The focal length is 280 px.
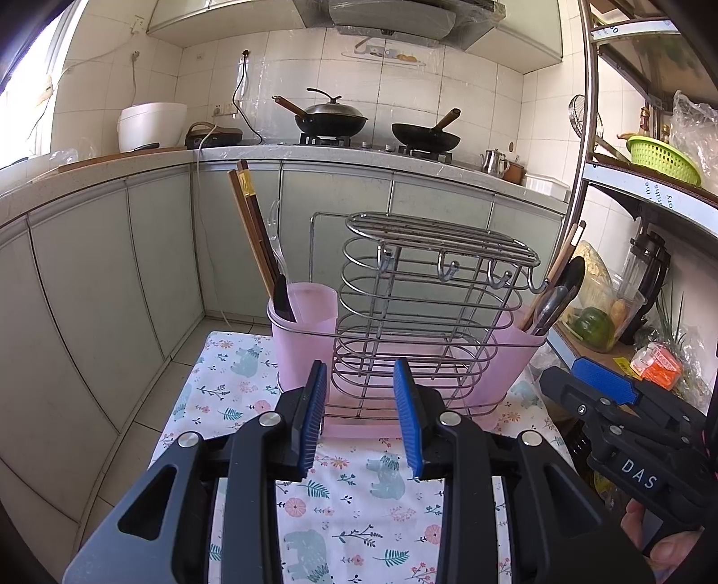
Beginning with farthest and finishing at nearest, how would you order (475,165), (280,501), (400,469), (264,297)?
(475,165), (264,297), (400,469), (280,501)

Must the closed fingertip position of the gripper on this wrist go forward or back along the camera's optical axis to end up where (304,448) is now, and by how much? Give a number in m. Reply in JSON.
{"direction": "back", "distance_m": 0.059}

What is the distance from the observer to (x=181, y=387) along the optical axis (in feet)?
2.683

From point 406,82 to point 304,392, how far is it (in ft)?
5.204

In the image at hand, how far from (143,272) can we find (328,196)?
2.236 feet

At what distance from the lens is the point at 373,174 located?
88.5 cm

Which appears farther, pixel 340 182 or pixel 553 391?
pixel 340 182

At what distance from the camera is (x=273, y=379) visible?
0.348 meters

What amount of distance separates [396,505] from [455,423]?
225 mm

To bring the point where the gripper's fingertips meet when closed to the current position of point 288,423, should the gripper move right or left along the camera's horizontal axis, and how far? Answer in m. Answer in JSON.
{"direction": "left", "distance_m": 0.023}

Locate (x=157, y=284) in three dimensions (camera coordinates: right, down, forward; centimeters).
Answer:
(-69.6, -4.2, 76.7)

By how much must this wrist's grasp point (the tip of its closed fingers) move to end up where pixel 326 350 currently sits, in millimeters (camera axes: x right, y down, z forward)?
(-27, 10, 97)

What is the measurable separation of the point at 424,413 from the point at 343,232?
94.6 centimetres

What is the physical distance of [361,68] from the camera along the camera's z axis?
1.094 m

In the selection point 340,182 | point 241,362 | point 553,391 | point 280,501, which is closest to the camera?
point 553,391

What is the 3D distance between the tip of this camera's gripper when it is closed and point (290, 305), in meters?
0.112

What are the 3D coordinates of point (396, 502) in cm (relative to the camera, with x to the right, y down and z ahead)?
(3.7, 20.9, 22.3)

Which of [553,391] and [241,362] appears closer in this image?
[553,391]

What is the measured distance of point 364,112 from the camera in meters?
1.224

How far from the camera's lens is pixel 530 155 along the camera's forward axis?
1.130m

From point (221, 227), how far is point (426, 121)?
45.48 inches

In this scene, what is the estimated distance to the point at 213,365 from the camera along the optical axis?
13.41 inches

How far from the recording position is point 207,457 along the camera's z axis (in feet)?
0.205

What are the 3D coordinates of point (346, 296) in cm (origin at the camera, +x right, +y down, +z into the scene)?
(-5.3, 0.1, 112.2)

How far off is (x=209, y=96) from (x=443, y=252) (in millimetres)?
1738

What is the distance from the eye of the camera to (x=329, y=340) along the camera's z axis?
22.3 centimetres
